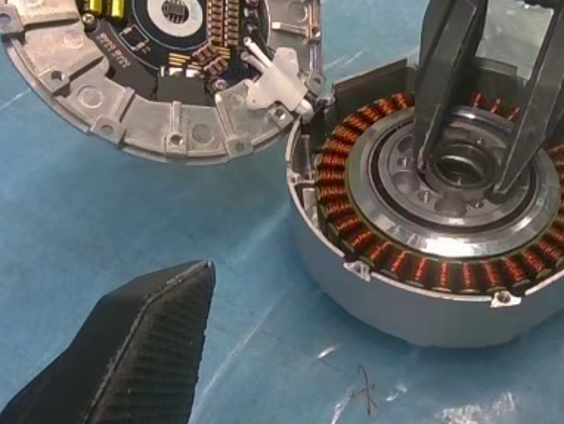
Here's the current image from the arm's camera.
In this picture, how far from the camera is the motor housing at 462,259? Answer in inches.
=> About 5.6 inches.
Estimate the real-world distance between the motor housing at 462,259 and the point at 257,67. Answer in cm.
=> About 8.2 centimeters.
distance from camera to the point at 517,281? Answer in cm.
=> About 13.8 centimeters.
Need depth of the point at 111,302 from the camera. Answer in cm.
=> About 8.2 centimeters.
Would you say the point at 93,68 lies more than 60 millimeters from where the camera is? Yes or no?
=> Yes.
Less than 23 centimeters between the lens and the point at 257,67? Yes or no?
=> Yes.
